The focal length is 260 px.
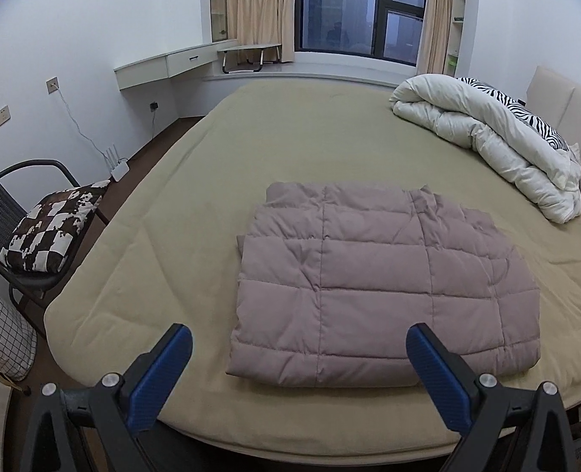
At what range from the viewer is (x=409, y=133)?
3.043 ft

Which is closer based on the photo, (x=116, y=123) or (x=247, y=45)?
(x=116, y=123)

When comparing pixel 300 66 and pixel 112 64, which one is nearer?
pixel 112 64

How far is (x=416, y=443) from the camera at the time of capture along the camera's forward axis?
0.230 metres

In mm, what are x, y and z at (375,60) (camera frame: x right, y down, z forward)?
(976, -2095, 2463)

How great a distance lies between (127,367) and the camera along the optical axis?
0.963ft

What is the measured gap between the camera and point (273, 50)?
2476 mm

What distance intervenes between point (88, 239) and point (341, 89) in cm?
173.8

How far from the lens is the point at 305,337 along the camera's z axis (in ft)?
0.947

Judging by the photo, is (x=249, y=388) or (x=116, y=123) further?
(x=116, y=123)

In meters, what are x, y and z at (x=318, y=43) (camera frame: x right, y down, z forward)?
(0.324, -2.363, 2.554)

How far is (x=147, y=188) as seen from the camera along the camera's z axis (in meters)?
0.621

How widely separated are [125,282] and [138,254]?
70 mm

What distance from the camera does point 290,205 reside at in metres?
0.438

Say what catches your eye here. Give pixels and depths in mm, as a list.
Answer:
- jacket [382, 286]: 304 mm
- duvet [488, 133]: 724 mm

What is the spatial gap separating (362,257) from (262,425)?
0.836ft

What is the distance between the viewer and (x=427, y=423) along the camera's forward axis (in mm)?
246

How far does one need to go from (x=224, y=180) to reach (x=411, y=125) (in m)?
0.870
